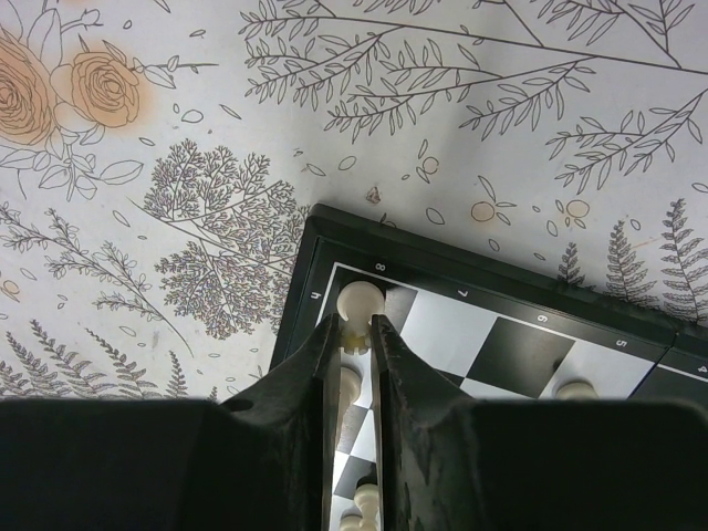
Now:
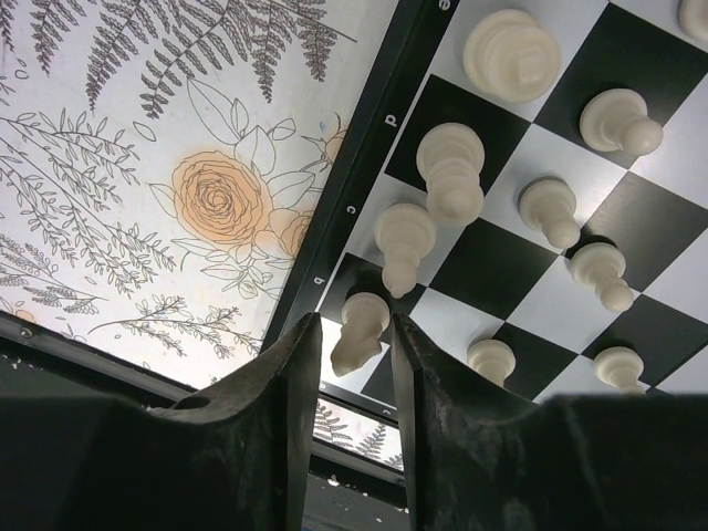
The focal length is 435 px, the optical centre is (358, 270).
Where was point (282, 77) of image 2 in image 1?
hidden
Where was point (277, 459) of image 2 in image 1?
on the gripper
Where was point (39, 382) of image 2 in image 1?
out of view
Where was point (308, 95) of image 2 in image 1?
hidden
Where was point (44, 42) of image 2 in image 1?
hidden
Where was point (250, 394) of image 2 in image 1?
on the gripper
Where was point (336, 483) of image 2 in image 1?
out of view
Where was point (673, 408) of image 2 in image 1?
on the gripper
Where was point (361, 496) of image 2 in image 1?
out of view
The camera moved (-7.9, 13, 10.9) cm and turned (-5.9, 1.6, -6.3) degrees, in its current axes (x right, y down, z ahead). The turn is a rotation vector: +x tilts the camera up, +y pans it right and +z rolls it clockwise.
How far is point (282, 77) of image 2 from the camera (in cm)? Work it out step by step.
In image 1: hidden, so can't triangulate
Estimated depth ≈ 14.0 cm
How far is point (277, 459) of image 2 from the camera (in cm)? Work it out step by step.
In image 1: it moves with the camera, so can't triangulate
Estimated depth ≈ 8.5 cm
